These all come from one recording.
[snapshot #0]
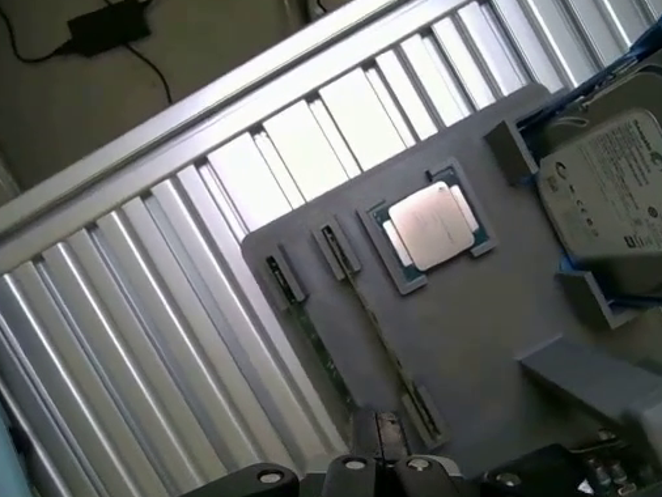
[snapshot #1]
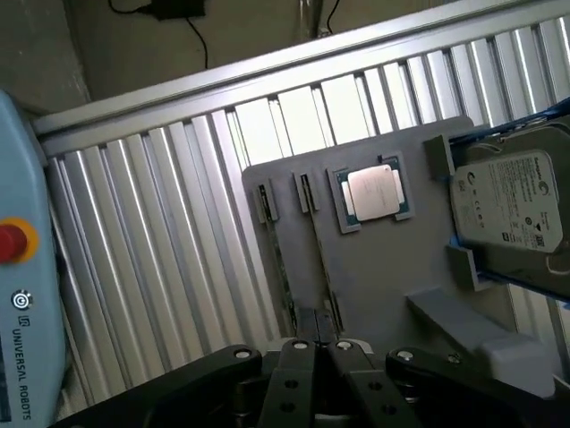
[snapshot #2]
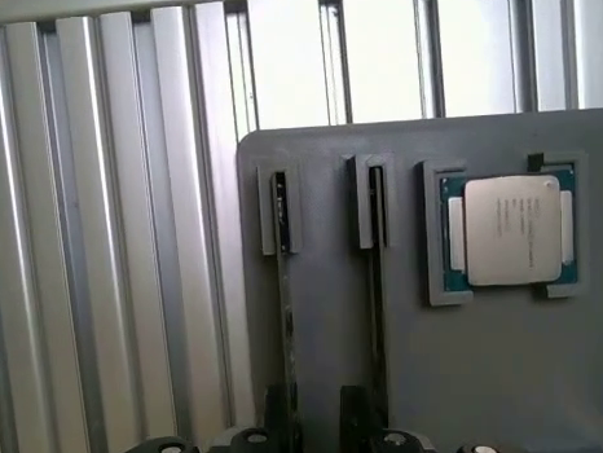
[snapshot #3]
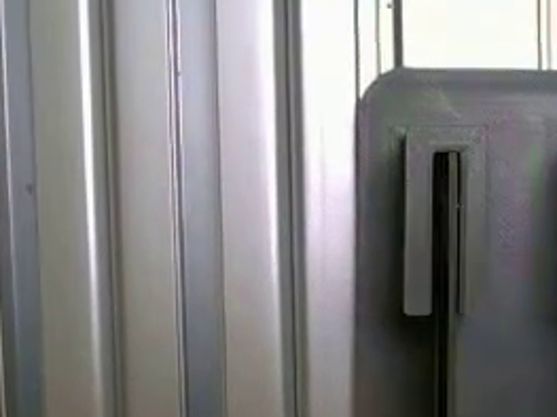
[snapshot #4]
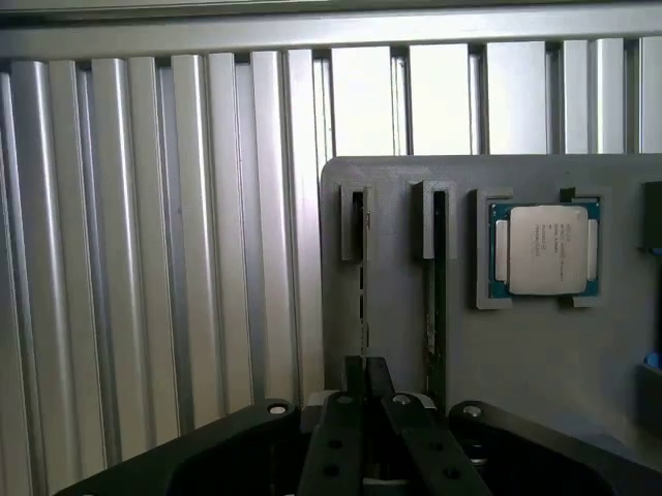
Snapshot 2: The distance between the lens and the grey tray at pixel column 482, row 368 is 8.5 in.
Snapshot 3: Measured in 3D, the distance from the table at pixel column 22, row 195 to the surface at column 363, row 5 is 3.4 in.
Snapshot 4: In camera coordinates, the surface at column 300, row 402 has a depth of 8.3 in.
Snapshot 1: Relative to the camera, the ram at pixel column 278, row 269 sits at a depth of 12.3 in.
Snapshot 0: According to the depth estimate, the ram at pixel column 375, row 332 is 12.2 in from the camera.
